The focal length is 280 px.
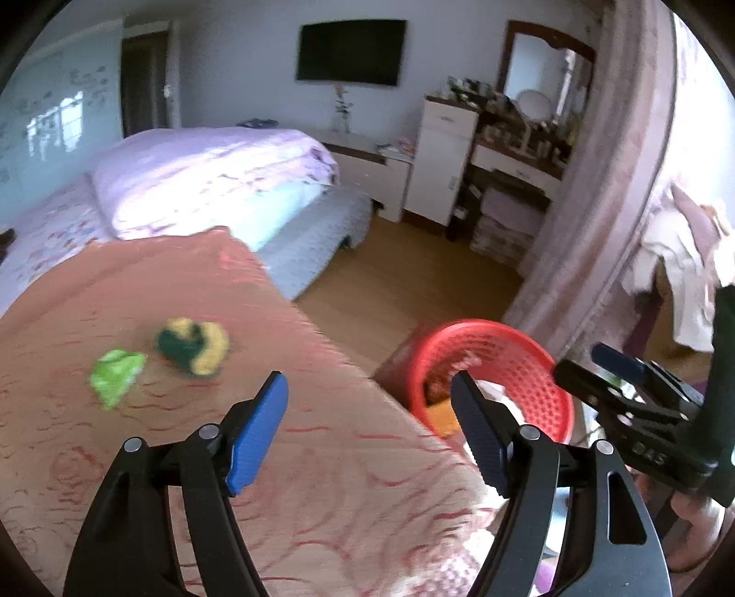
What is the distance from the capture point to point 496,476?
0.214ft

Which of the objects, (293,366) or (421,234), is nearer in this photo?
(293,366)

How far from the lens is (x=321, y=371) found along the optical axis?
0.215 metres

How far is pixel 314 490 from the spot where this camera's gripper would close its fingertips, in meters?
0.090

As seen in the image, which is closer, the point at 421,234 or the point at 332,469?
the point at 332,469

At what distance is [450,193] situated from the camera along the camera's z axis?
1408 mm

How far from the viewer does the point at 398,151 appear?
144.0 centimetres

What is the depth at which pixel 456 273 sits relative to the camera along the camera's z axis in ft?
4.504

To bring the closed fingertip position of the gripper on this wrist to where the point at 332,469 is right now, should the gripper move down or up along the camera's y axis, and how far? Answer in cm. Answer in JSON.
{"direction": "down", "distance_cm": 7.1}

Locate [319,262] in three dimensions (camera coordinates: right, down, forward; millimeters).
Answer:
(-196, -173, 1125)

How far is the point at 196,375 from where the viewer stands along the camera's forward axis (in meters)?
0.192

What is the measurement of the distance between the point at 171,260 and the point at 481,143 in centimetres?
138.8

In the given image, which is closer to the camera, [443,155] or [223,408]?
[223,408]

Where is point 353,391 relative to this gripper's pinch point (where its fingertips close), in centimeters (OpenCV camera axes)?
(-1.0, 2.9, 7.6)

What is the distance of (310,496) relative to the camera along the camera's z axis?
0.477ft

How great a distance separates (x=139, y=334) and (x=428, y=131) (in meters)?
1.487

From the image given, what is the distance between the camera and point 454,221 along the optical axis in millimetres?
1548

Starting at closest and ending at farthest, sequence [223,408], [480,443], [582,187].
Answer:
[480,443] → [223,408] → [582,187]

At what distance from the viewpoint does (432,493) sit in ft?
0.506

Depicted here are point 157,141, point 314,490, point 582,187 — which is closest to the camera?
point 314,490

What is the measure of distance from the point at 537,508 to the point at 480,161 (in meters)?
1.490

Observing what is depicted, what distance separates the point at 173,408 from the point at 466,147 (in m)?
1.497

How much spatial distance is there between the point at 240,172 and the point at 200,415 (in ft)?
2.608

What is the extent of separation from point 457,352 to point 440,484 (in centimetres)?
21.8

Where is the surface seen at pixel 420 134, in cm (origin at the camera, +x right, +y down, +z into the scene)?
(27.6, -89.8, 127.3)

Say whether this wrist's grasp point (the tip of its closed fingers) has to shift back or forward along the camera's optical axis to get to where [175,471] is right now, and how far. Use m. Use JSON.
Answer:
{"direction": "back", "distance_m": 0.074}

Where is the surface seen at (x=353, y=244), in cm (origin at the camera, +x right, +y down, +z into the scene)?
(-7.0, -29.5, 133.2)
